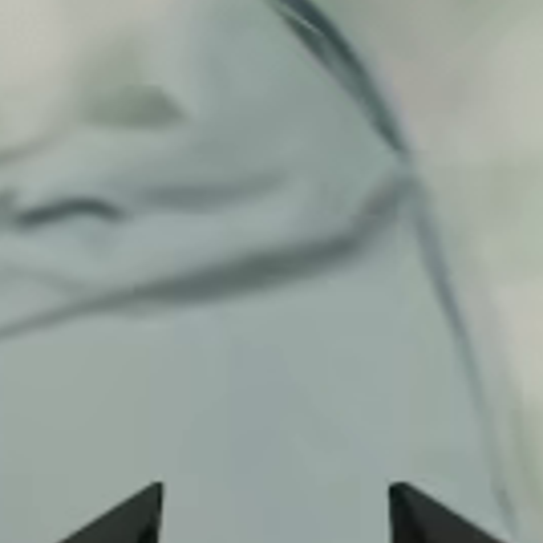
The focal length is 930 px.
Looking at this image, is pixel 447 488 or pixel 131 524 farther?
pixel 447 488

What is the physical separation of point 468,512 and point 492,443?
2.8cm

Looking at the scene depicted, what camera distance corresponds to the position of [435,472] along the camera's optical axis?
323mm

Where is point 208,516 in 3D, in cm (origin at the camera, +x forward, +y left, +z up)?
(37.6, 2.6, -10.1)

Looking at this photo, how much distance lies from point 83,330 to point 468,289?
16.7 cm

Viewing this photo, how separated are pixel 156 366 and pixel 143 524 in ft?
0.681

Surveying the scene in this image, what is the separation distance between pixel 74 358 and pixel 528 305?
193 millimetres

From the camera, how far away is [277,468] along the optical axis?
0.356 metres

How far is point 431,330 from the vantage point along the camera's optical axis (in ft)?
1.032

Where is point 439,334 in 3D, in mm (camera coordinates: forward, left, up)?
(313, -57, -21)

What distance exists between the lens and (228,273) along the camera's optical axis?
1.136 feet

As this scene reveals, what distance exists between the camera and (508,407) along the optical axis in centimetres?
30.5

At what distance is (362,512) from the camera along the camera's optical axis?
0.341 metres

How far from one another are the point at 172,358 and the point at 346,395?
76 mm

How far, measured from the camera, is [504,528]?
31.3cm

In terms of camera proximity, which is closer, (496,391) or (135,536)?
(135,536)

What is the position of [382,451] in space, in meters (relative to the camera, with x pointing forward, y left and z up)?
(0.332, -0.040, -0.065)

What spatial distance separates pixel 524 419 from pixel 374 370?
54 millimetres

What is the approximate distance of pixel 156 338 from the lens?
372 millimetres

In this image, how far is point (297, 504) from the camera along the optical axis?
1.162 feet

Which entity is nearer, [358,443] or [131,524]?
[131,524]
